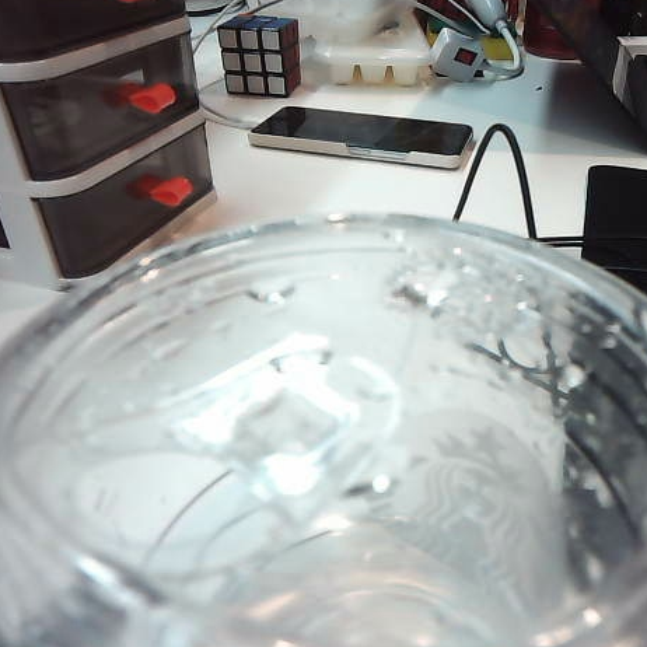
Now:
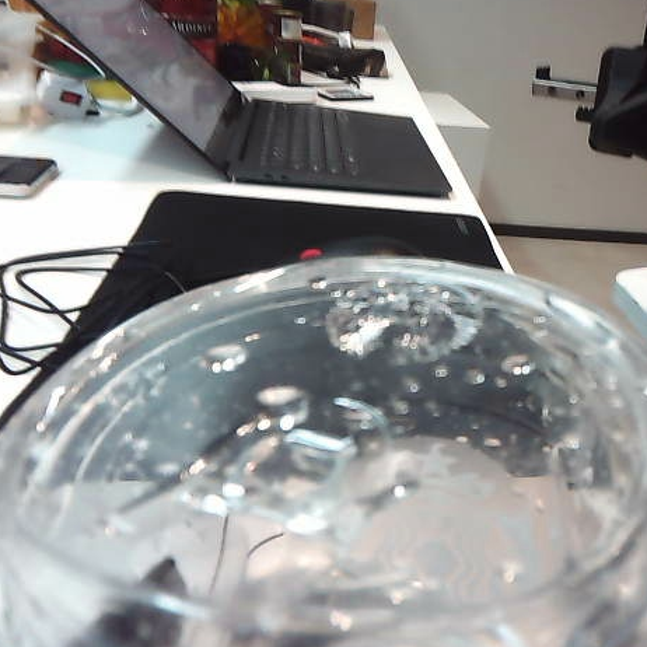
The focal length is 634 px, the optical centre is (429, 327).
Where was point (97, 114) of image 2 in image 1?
[482, 75]
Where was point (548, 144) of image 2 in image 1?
out of view
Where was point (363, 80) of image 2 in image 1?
out of view
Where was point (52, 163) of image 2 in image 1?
[470, 130]
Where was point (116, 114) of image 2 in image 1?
[500, 75]
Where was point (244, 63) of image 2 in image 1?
[627, 15]
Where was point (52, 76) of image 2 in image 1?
[451, 32]
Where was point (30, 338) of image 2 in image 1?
[530, 352]
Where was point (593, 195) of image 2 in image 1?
out of view
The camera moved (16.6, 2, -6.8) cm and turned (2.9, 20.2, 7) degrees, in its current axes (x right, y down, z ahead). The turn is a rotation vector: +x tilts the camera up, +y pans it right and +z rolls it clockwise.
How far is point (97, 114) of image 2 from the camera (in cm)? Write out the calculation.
Match in image 1: (482, 75)
Lens distortion: small
Without the rotation = (482, 75) rotated by (-2.9, -20.2, -7) degrees = (225, 111)
Shift in x = 225 - 97 = 128 px
Pixels from centre = 225 - 429 = -204 px
Depth = (focal length * move right - pixels from centre * move ahead) / shift = (634 * 16.6 - (-204) * (-6.8)) / 128 = (10524.4 - 1387.2) / 128 = 9137.2 / 128 = 71.4 cm
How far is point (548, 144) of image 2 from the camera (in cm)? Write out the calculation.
Match in image 1: out of view, so can't triangulate
Depth by eye ≈ 227.1 cm
